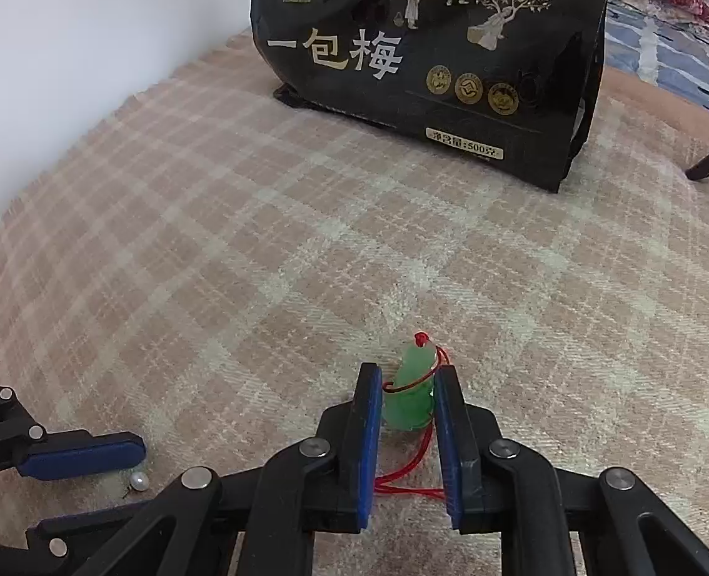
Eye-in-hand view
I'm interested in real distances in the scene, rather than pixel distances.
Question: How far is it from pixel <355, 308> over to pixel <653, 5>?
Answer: 980 millimetres

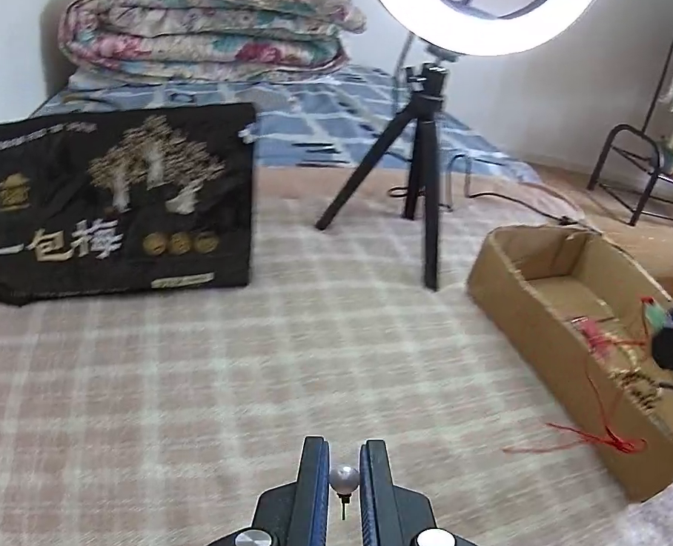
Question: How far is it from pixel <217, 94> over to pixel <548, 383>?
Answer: 892 millimetres

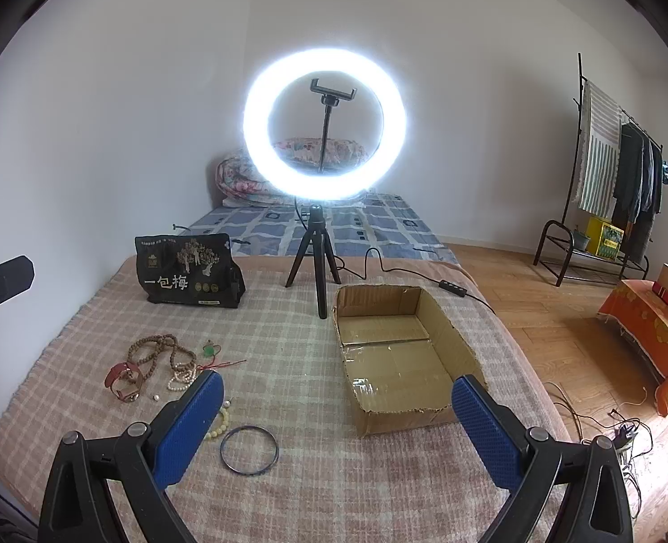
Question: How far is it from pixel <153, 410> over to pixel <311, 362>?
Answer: 252 millimetres

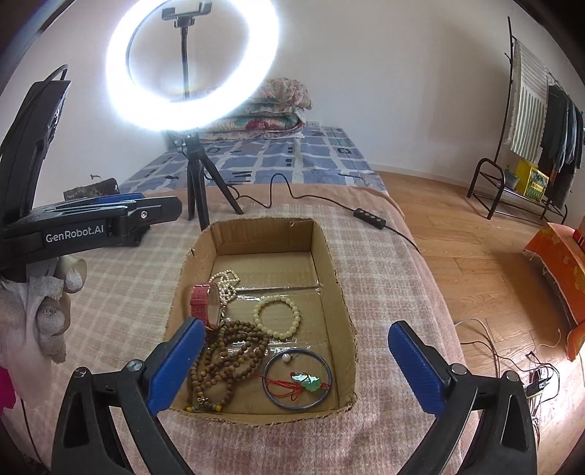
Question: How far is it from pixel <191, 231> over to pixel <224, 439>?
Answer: 367 millimetres

